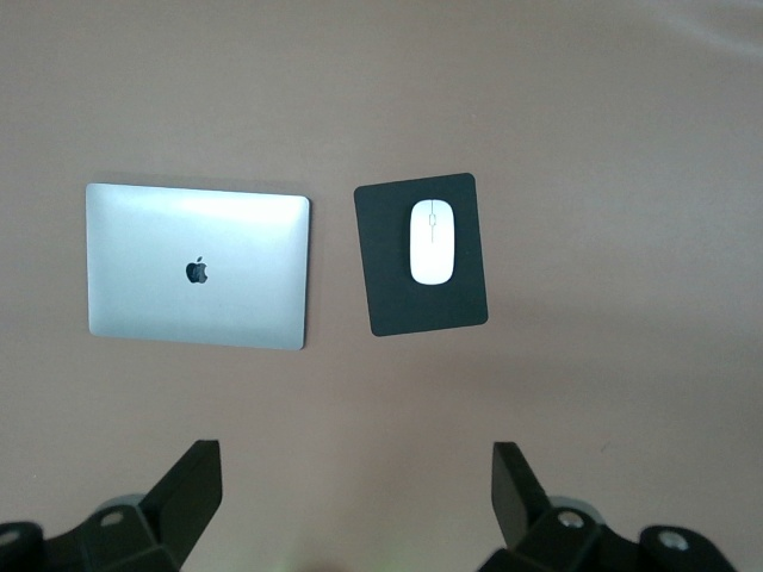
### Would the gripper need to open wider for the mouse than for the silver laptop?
No.

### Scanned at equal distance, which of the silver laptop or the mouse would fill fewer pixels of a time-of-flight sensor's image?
The mouse.

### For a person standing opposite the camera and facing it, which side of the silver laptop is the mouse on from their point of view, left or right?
Left.

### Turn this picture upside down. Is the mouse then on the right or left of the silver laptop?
Left.

